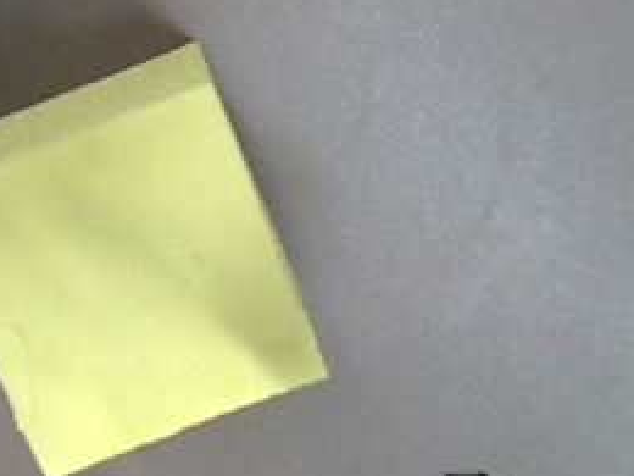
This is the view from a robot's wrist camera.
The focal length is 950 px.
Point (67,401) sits 18.5 centimeters from the camera.
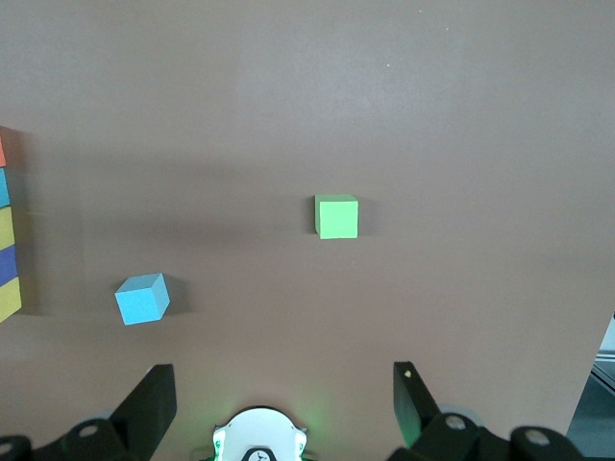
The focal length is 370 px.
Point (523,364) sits 75.0 centimeters from the camera.
